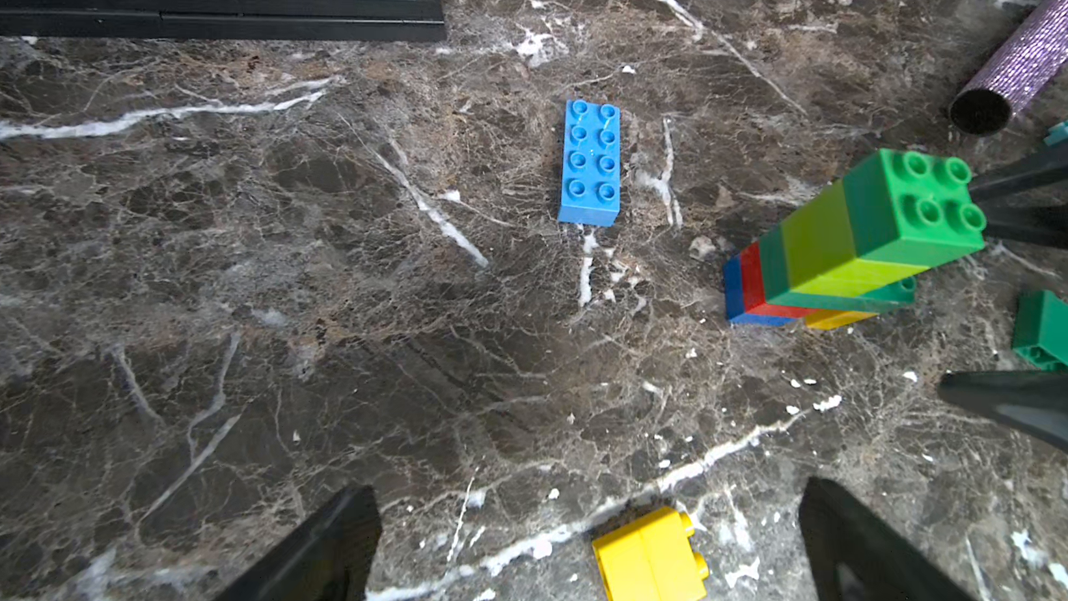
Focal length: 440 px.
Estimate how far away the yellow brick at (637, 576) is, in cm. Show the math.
Actual span: about 3.9 cm
Opposite edges: (606, 592), (692, 551)
Span in pixels = sqrt((692 - 606)^2 + (592 - 551)^2) = 95 px
Distance from the camera = focal length * actual span / span in pixels = 440 * 3.9 / 95 = 18.1 cm
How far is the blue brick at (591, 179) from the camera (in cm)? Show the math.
Actual span: about 6.7 cm
Opposite edges: (588, 224), (597, 104)
Span in pixels = sqrt((597 - 588)^2 + (224 - 104)^2) = 120 px
Distance from the camera = focal length * actual span / span in pixels = 440 * 6.7 / 120 = 24.6 cm
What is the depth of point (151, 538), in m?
0.17
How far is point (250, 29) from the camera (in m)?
0.24
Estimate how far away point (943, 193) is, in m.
0.15
